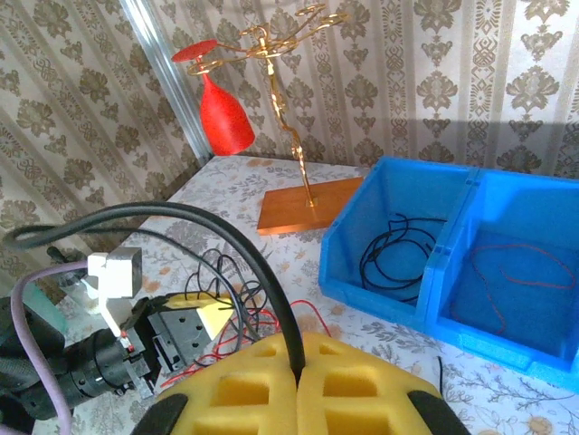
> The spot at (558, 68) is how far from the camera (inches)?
Its depth is about 20.1 in.
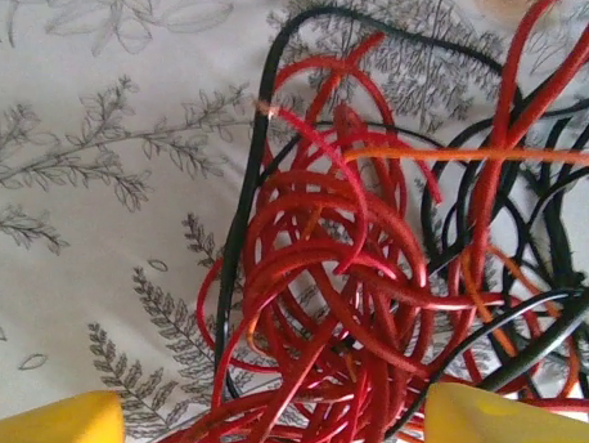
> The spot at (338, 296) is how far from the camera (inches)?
Its depth is about 4.4 in.
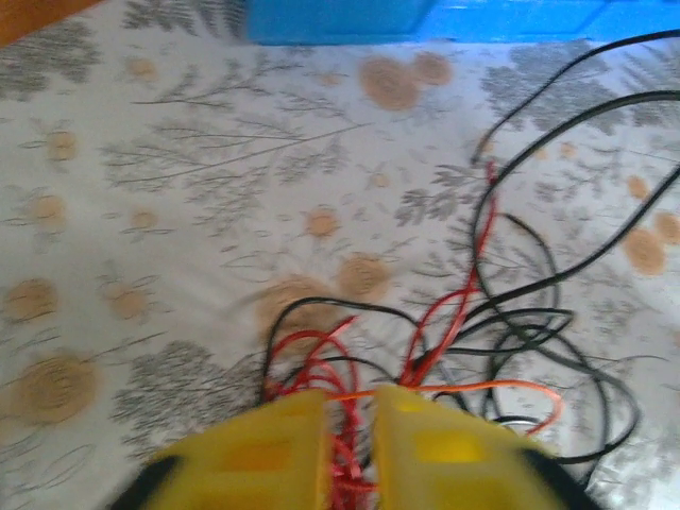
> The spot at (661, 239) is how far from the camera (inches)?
Its depth is about 12.2 in.
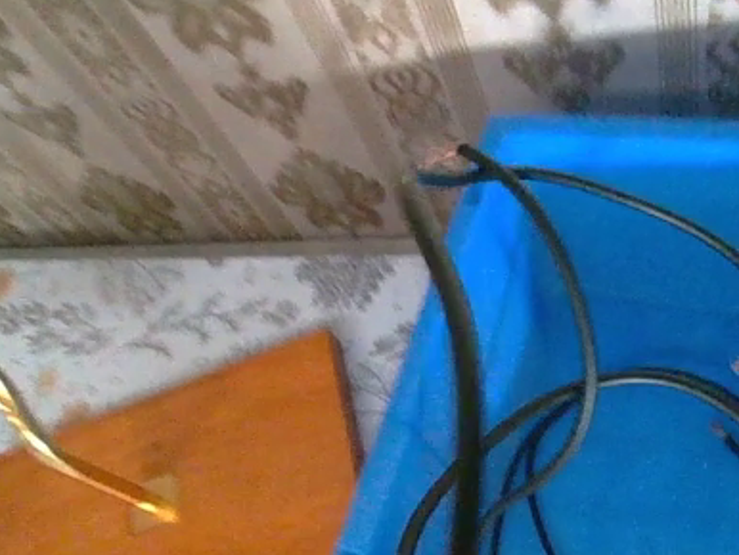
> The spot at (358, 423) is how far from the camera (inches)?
Its depth is about 14.2 in.
